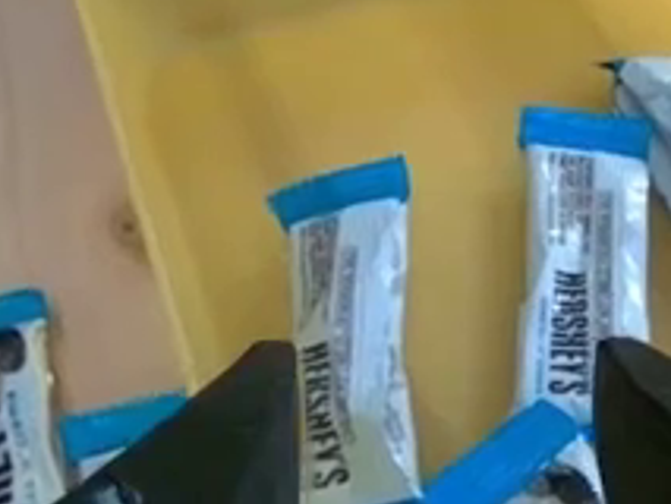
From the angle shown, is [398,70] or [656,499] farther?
[398,70]

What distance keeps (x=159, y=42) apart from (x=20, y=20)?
45mm

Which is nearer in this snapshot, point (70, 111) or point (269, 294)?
point (269, 294)

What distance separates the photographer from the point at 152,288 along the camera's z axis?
24.9 centimetres

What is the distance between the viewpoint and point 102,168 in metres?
0.27

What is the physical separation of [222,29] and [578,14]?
10.1 centimetres

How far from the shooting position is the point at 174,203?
0.26 meters

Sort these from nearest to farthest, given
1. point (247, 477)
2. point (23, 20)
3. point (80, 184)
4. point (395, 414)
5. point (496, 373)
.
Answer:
point (247, 477) → point (395, 414) → point (496, 373) → point (80, 184) → point (23, 20)

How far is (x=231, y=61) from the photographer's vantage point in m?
0.28

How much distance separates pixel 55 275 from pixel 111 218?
20 mm

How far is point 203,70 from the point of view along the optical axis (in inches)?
10.96

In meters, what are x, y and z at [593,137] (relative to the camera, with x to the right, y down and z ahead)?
(0.064, -0.029, 0.253)

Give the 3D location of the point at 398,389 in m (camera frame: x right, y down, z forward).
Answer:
(0.013, 0.028, 0.214)

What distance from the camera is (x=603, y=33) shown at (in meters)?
0.29

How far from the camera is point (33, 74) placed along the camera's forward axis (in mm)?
279

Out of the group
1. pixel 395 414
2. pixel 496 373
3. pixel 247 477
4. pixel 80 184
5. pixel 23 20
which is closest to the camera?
pixel 247 477

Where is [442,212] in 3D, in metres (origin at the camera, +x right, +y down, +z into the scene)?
(0.027, -0.010, 0.257)

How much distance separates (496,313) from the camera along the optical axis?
0.798 ft

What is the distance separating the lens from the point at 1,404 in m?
0.22

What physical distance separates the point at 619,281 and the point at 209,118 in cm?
11.3

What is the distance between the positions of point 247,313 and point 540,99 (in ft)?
0.33
